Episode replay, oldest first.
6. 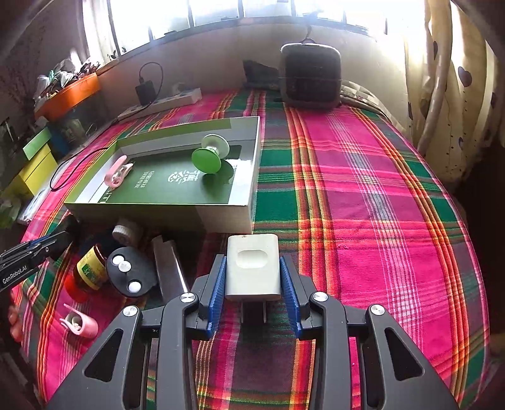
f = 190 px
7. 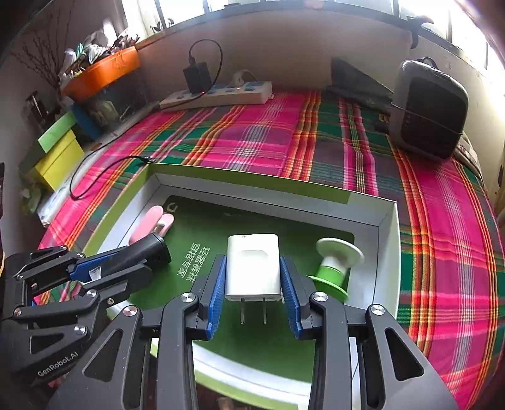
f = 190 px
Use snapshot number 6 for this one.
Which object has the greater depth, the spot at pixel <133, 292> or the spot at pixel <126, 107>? The spot at pixel <126, 107>.
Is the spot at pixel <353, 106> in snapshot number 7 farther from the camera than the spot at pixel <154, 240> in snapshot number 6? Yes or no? Yes.
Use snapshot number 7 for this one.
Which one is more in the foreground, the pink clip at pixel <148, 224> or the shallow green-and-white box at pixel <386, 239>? The shallow green-and-white box.
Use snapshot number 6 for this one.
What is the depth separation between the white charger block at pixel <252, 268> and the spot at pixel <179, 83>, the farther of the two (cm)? 32.7 centimetres.
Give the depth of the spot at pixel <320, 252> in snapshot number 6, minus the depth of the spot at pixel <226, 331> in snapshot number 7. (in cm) 2.3 centimetres.
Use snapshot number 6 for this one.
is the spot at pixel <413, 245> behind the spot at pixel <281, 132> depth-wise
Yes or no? No.
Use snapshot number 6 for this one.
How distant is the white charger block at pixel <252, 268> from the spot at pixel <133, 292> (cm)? 9.3 centimetres.
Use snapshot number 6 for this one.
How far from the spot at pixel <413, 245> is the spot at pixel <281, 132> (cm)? 22.4 centimetres.
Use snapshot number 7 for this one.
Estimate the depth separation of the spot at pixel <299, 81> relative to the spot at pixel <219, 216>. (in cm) 17.5 centimetres.
